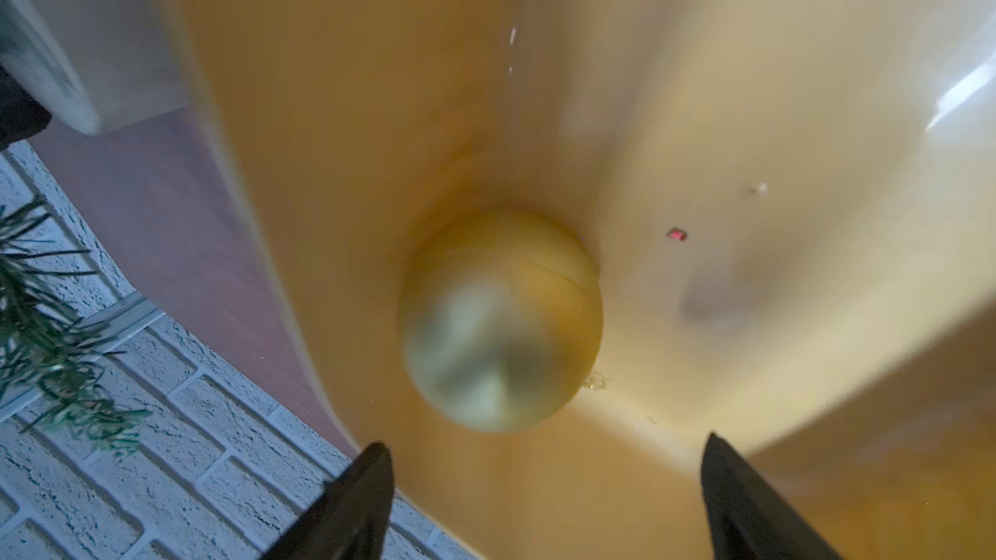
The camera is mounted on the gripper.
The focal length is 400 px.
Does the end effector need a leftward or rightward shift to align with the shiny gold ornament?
left
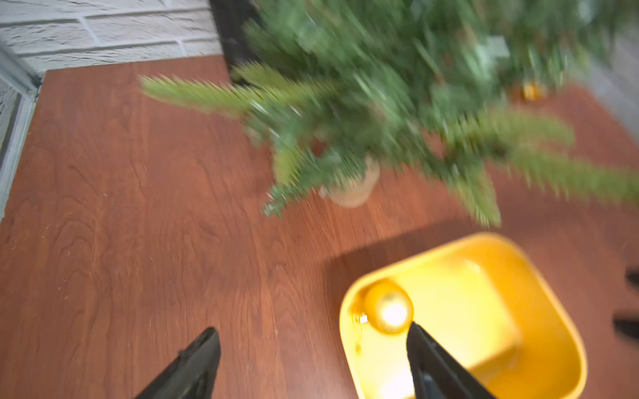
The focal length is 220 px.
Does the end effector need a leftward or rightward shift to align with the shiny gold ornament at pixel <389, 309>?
right
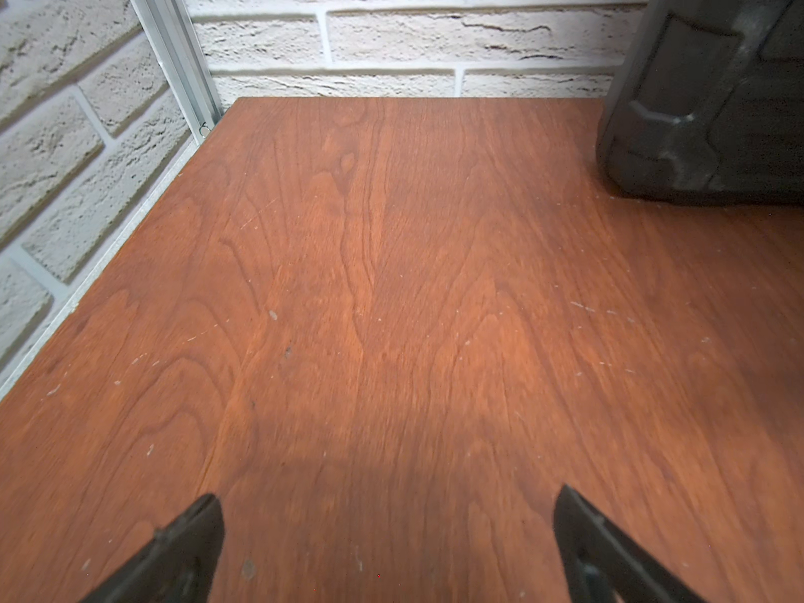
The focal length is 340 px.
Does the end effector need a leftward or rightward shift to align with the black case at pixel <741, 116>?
right
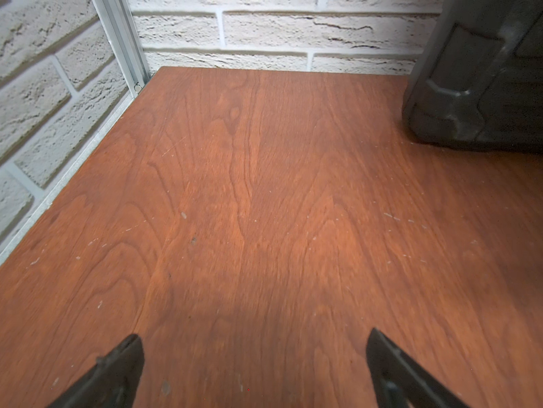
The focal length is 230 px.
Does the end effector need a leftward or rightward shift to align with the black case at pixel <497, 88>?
right
